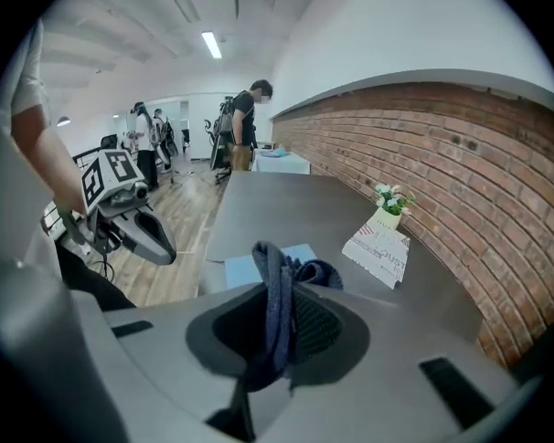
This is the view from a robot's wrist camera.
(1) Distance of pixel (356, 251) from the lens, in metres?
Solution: around 0.334 m
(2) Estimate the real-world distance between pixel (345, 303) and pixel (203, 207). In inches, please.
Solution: around 81.8 in
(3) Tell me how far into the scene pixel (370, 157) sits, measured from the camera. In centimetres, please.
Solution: around 68.1 cm
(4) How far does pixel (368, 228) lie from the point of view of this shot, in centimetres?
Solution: around 41.2 cm
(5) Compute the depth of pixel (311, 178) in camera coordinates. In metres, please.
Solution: around 0.895 m
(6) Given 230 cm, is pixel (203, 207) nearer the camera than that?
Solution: yep
